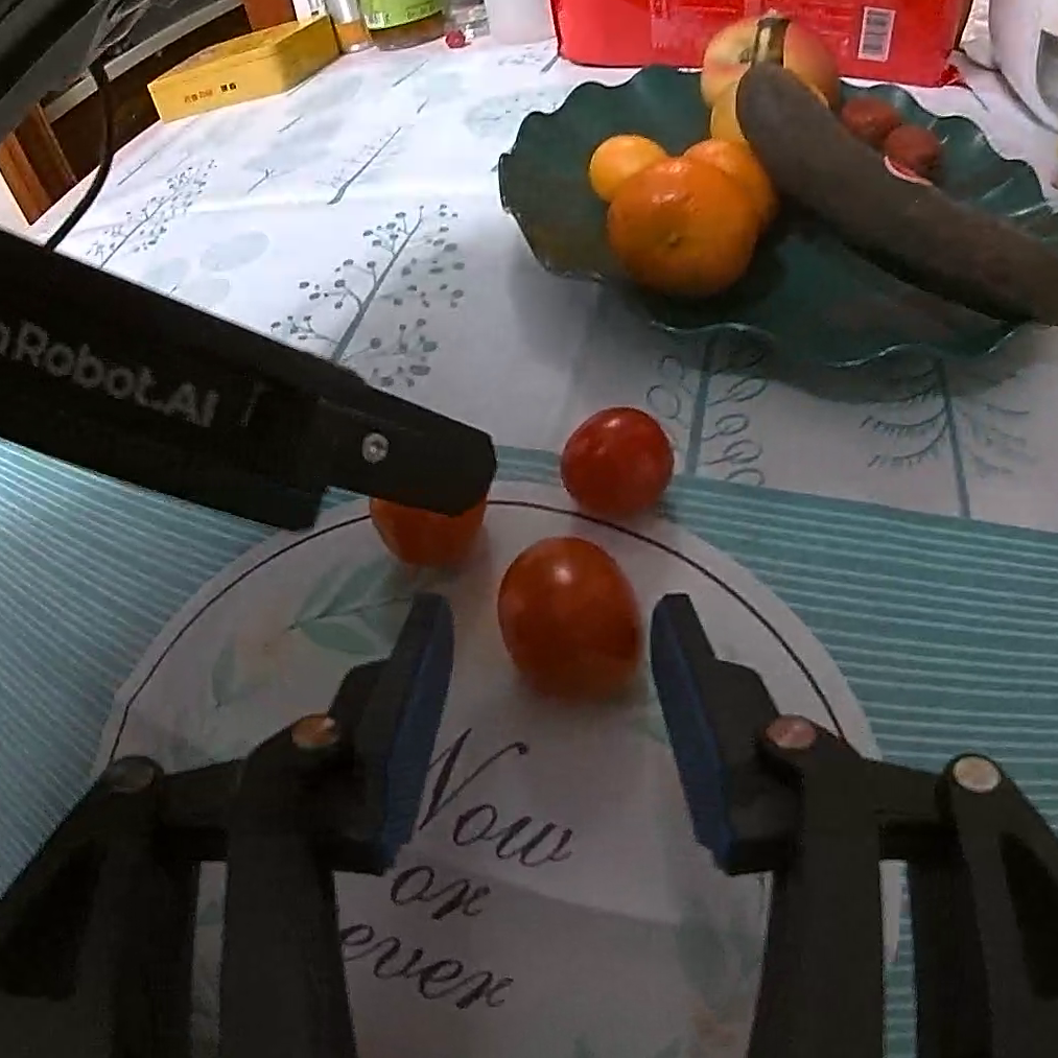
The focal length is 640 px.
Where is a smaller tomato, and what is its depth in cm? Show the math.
Pixel: (614, 463)
Edge pixels: (578, 503), (658, 423)
Size in the image = √((658 − 578)² + (503 − 423)²) = 113 px
Real size ≈ 2.7 cm
Depth = focal length × real size ÷ size in the image = 640 × 2.7 ÷ 113 = 15.3 cm
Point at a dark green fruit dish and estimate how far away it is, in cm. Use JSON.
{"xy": [806, 292], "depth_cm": 20.4}
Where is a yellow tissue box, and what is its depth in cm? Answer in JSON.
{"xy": [266, 62], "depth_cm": 44.5}
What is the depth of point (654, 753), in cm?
12.6
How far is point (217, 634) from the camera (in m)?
0.15
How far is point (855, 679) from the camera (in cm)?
12.9
